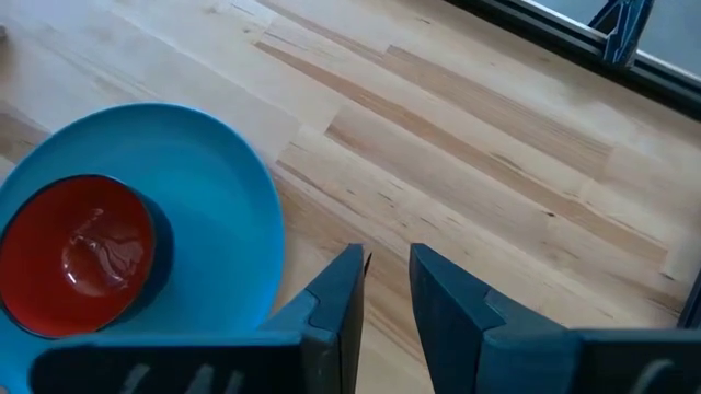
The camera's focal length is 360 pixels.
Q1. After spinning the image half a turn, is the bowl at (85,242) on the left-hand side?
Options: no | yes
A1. no

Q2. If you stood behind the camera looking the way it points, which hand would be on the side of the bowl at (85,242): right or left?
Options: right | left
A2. left

